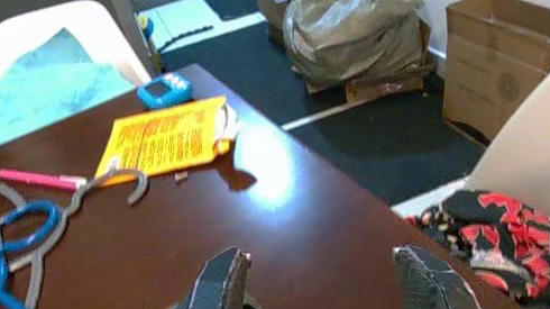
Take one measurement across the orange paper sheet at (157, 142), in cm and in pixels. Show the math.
Actual size: about 13.8 cm
Endpoints: (102, 155), (223, 128)
Apparent size = sqrt((223 - 102)^2 + (155 - 128)^2) = 124 px
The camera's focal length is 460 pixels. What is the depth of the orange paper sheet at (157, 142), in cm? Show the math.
Depth = focal length * actual size / apparent size = 460 * 13.8 / 124 = 51.2 cm
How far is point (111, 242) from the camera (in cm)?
38.7
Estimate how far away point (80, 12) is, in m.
0.882
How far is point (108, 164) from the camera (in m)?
0.480
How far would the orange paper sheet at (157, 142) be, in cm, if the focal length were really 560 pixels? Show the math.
Depth = focal length * actual size / apparent size = 560 * 13.8 / 124 = 62.3 cm
